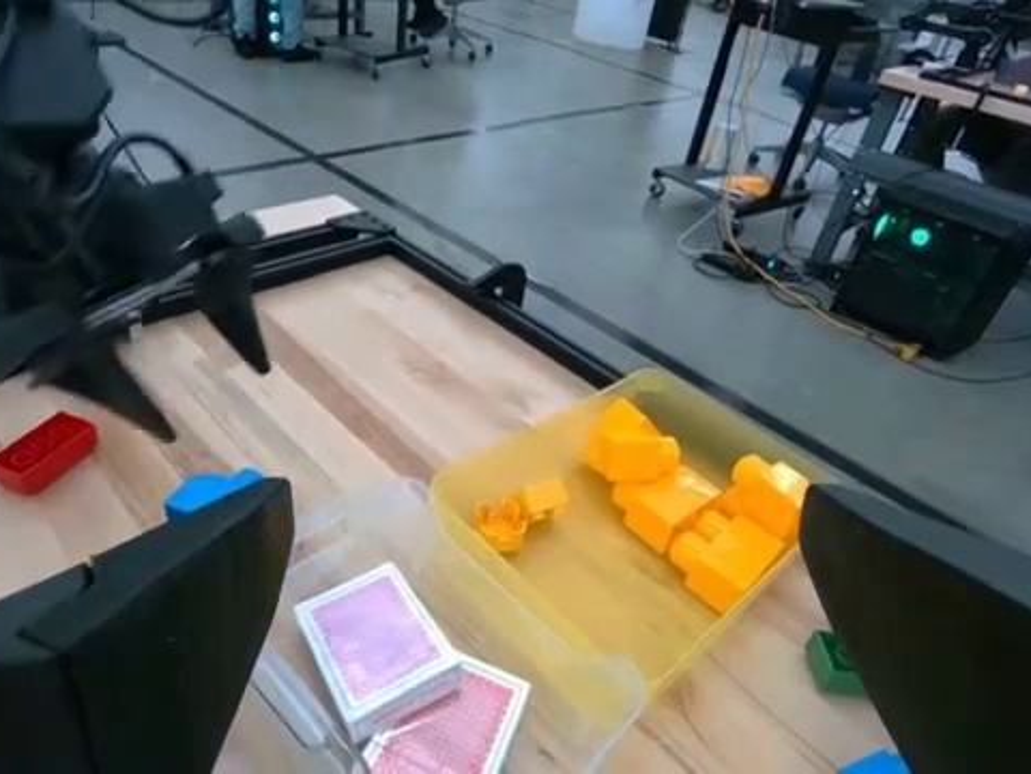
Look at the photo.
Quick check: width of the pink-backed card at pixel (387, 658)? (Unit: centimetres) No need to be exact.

Somewhere near 6 centimetres.

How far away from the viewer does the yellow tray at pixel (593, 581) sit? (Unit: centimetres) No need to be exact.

49 centimetres or so.

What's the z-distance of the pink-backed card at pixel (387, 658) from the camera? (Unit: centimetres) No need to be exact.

Close to 38 centimetres.

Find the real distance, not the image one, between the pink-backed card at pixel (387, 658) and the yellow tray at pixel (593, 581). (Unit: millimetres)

Close to 170 millimetres.

